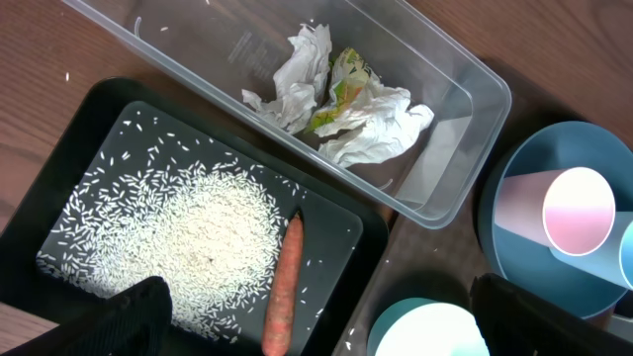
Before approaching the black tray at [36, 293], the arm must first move 226mm left and 123mm down.
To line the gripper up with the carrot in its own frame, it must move 159mm down.
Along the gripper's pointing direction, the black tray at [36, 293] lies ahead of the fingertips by 117mm.
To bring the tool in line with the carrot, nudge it left.
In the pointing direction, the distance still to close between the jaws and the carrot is 132mm.
